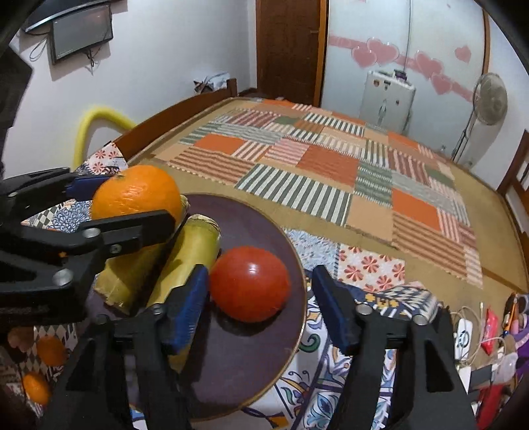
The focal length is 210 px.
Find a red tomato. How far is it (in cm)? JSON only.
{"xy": [249, 282], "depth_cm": 10.8}
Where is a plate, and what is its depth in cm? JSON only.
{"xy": [244, 364], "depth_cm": 10.4}
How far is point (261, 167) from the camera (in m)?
0.59
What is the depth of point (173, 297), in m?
0.08
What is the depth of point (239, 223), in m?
0.18
